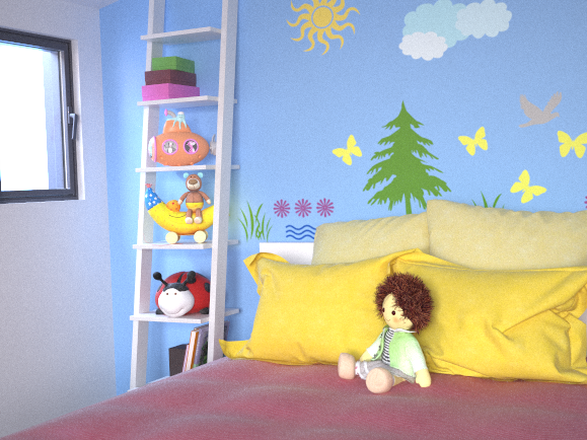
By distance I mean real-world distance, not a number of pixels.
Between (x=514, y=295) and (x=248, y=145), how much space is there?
1.49 m

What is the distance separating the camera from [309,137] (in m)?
3.55

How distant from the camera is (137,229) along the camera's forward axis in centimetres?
396

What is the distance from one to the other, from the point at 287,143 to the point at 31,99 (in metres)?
1.08

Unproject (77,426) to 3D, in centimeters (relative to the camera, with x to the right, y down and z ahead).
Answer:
(-53, 51, 220)

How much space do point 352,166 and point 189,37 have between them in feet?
2.81

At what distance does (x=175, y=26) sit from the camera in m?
3.81

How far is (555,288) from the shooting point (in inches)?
99.6

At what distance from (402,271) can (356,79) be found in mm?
975

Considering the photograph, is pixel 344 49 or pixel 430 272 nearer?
pixel 430 272

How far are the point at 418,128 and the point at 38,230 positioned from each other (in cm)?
158

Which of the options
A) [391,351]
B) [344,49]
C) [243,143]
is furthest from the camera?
[243,143]

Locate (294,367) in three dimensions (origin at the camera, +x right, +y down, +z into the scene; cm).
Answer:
(0, 46, 280)

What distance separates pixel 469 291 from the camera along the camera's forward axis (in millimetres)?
2589

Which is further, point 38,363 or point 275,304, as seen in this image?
point 38,363

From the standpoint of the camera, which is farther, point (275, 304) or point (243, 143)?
point (243, 143)

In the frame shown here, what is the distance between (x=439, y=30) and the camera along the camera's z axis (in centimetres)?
328

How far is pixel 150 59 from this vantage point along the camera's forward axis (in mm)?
3723

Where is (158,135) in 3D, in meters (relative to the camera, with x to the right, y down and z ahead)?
(-0.54, -0.34, 3.59)

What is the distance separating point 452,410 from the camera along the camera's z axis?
224 centimetres

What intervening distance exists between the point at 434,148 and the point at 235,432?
159 cm

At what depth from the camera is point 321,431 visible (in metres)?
2.08

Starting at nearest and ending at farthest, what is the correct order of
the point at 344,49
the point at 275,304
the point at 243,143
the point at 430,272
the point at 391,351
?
the point at 391,351
the point at 430,272
the point at 275,304
the point at 344,49
the point at 243,143
